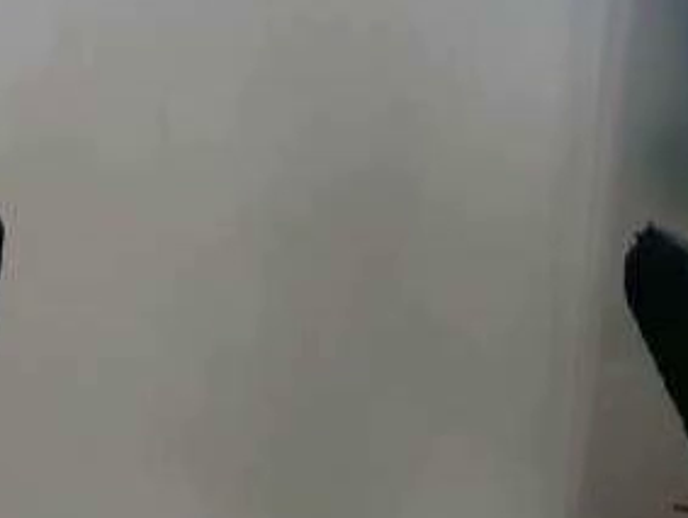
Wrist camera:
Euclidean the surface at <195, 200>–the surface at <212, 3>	91 mm
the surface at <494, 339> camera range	516 mm
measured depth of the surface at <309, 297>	501 mm
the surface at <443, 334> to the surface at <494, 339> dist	32 mm
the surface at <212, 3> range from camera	442 mm
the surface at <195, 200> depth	477 mm
